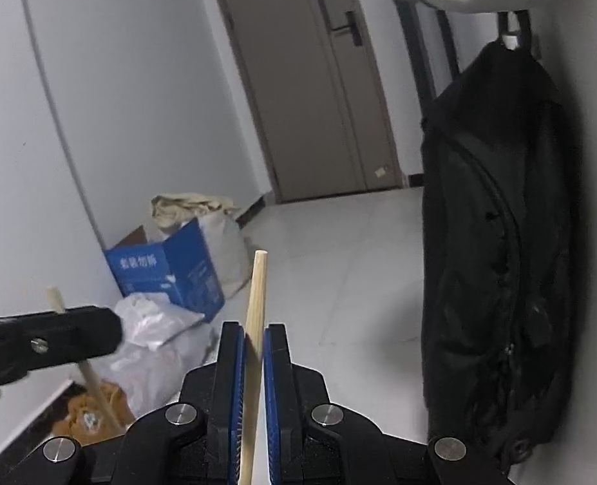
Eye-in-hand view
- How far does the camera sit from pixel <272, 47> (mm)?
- ~2178 mm.
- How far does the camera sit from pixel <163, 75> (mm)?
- ~1719 mm.
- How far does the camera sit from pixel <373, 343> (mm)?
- ~1127 mm.
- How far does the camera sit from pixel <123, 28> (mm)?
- ~1458 mm.
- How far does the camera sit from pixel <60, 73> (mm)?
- ~1148 mm.
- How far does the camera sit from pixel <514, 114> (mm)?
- ~260 mm.
